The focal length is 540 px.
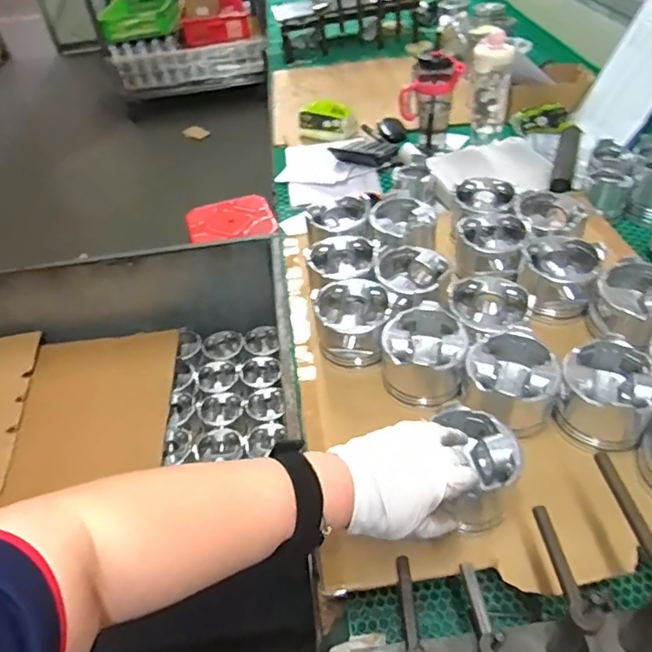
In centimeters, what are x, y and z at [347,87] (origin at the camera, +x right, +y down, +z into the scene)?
(7.4, -81.9, 187.1)

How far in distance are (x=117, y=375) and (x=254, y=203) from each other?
0.933m

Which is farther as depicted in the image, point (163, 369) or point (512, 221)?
point (163, 369)

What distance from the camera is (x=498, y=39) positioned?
129.7cm

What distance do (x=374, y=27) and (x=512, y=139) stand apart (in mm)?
1181

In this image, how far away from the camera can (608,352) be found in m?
0.621

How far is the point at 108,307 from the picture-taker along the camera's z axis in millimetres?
1425

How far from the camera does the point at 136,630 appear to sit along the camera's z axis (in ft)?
3.737

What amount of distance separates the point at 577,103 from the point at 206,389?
123.9 centimetres

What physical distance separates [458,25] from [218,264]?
1.293 m

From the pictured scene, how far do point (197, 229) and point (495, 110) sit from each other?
110.1 centimetres

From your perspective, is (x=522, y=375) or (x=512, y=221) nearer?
(x=522, y=375)

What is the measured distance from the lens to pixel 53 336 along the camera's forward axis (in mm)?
1436

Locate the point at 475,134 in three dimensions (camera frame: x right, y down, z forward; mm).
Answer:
(386, -495, 1407)

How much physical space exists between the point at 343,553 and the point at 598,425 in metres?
0.315

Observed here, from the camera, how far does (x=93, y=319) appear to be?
143.8cm

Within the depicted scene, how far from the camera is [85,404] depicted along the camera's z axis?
1250mm

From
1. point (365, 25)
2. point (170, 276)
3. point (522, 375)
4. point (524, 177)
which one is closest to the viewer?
point (522, 375)

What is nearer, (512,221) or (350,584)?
(350,584)

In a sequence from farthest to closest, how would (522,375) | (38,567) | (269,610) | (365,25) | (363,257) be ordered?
1. (365,25)
2. (269,610)
3. (363,257)
4. (522,375)
5. (38,567)

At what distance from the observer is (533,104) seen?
1435mm

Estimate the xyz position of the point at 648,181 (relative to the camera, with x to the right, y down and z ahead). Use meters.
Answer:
(0.639, -0.287, 1.073)

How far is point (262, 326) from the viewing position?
1480 mm
